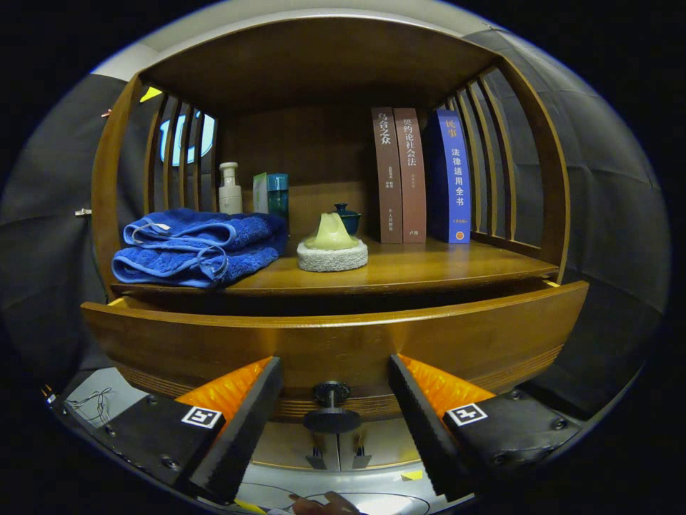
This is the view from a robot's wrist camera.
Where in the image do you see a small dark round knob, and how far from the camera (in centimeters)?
331,393, 11.9 centimeters
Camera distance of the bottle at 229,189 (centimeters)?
37.4 centimeters
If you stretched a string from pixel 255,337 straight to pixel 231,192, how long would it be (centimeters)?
35.2 centimeters
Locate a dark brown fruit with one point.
There isn't a dark brown fruit in this view.
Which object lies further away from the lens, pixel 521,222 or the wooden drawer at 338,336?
pixel 521,222
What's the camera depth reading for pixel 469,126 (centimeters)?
32.8 centimeters
